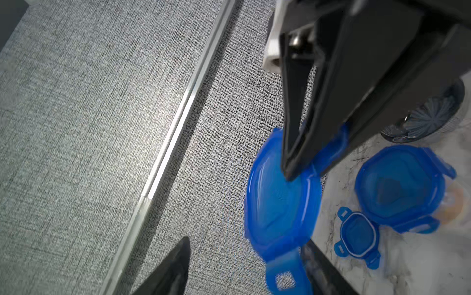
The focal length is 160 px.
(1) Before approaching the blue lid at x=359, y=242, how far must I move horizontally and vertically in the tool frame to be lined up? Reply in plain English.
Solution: In the end effector's frame, pointing the fingers straight at the blue lid at x=359, y=242 calls for a shift of 234 mm right and 211 mm down.
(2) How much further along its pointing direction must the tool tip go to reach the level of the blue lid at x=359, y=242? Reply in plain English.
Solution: The approach-axis offset between the TCP and the blue lid at x=359, y=242 is 151 mm.
